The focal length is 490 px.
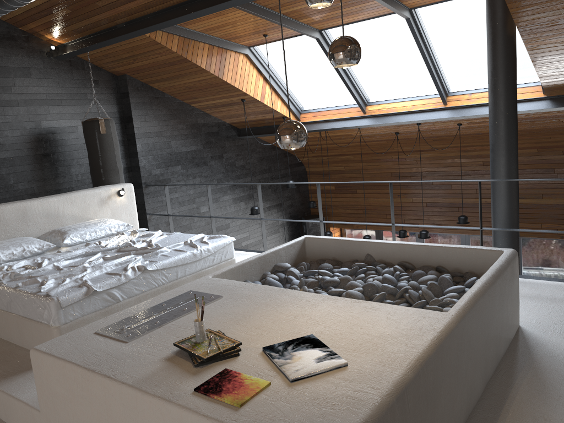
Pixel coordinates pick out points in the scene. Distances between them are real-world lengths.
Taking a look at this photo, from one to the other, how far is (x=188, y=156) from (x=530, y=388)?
6.75m

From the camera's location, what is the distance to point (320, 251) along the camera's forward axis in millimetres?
4439

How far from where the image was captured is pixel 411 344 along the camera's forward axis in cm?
218

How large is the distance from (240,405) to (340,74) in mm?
6183

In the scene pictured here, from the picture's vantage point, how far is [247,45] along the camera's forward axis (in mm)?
7494

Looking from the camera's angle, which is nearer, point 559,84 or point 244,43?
point 559,84

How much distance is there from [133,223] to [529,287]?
14.4 feet

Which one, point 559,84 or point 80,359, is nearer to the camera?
point 80,359

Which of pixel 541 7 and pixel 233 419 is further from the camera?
pixel 541 7

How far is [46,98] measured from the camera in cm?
665

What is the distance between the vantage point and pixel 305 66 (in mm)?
7689

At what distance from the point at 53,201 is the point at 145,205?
2579 millimetres

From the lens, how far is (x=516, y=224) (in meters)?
5.32

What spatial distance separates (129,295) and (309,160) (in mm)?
7806

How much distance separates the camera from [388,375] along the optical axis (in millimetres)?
1941

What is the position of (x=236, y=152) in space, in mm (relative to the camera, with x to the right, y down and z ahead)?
(-890, -1126, 9454)

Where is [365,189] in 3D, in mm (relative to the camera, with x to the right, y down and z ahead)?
(1811, -450, 10603)

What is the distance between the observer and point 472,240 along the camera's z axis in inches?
390

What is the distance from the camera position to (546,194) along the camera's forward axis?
27.9 feet

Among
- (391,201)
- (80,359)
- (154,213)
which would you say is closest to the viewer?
(80,359)

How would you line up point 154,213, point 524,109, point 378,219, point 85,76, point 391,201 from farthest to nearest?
point 378,219 > point 154,213 > point 85,76 > point 524,109 > point 391,201

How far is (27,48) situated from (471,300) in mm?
6349

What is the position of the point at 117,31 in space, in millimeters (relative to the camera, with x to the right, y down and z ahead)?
(-2010, -2186, 5952)
